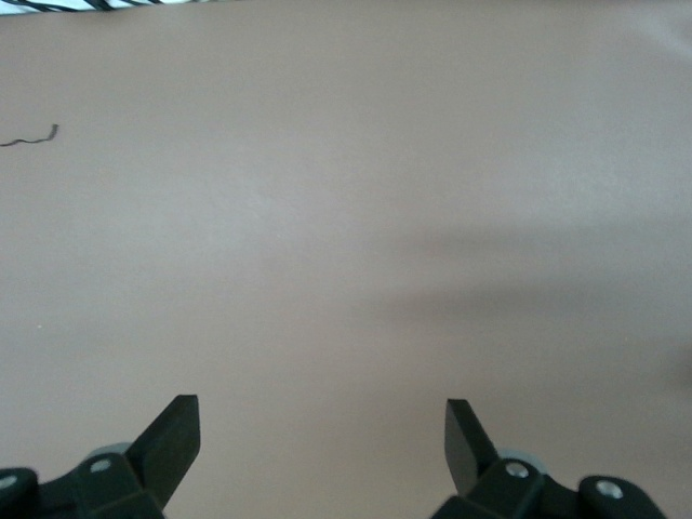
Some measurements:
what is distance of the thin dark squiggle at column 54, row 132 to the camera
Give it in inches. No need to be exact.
22 inches
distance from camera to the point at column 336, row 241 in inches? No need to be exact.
23 inches
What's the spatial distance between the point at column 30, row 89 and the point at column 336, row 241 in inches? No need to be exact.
18 inches
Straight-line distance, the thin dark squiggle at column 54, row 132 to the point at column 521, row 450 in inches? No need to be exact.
31 inches
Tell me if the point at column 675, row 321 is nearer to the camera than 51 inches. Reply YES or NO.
YES
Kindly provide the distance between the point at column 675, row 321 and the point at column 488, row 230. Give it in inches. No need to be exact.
11 inches
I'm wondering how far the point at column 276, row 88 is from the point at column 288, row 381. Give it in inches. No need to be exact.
16 inches
